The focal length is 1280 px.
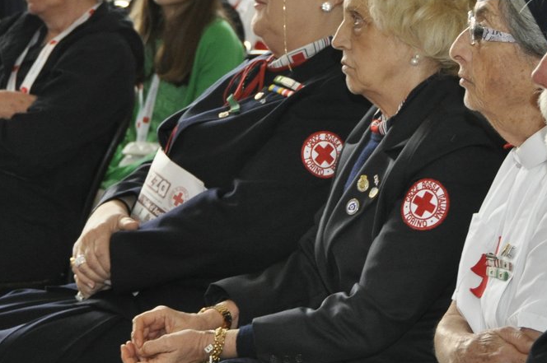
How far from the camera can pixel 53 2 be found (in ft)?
11.8

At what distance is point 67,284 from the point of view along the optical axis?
3490mm

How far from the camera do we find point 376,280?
225 centimetres

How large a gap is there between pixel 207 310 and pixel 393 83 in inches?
22.5

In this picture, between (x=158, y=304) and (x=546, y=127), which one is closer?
(x=546, y=127)

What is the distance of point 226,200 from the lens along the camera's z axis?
109 inches

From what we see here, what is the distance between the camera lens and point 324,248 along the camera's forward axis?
8.27ft

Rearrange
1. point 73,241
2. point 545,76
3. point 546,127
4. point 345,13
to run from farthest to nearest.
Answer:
point 73,241 > point 345,13 > point 546,127 > point 545,76

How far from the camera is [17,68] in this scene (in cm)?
367

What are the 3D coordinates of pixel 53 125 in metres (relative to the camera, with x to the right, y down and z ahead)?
(-0.57, -0.15, 3.39)

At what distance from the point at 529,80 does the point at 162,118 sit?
7.20ft

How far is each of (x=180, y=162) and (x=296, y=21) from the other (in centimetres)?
42

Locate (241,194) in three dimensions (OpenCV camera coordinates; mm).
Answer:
(-67, 28, 2773)

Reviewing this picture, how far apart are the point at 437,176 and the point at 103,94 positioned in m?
1.38

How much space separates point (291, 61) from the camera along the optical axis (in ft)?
9.52

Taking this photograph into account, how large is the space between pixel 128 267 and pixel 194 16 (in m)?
1.49

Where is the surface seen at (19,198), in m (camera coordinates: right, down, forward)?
(-0.66, 0.04, 3.46)

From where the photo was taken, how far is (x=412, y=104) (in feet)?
7.82

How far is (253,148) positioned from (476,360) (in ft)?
3.14

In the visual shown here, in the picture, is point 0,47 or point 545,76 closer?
point 545,76

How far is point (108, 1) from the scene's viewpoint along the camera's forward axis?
3651 millimetres

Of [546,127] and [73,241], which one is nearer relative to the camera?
[546,127]

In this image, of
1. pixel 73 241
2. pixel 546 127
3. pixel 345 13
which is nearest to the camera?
pixel 546 127
